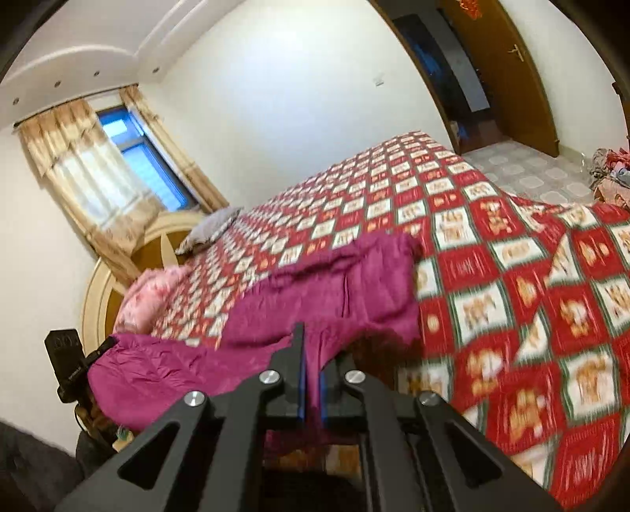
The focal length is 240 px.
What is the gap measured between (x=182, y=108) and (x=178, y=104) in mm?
85

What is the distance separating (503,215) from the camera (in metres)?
0.346

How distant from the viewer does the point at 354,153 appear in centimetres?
217.5

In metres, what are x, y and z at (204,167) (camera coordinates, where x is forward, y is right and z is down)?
(2.376, -1.161, -1.153)

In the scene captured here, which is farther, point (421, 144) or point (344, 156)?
point (344, 156)

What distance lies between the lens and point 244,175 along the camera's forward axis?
8.363ft

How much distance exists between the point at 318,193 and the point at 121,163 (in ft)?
5.562

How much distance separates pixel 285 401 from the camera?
7.4 cm

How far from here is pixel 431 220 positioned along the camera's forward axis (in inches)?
18.53

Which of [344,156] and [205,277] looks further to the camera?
[344,156]

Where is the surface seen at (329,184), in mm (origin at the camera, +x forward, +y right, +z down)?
(1173, 108, -431)

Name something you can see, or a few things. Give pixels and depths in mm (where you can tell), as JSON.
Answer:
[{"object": "round cream headboard", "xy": [99, 292]}, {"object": "grey pillow", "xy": [211, 229], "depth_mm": 1747}]

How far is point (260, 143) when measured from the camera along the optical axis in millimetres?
2283

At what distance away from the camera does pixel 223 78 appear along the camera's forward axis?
1.863m

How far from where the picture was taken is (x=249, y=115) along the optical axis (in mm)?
2110

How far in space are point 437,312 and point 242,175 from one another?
2677 millimetres

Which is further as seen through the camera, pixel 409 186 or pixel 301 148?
pixel 301 148

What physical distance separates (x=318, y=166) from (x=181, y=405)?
2.532 meters
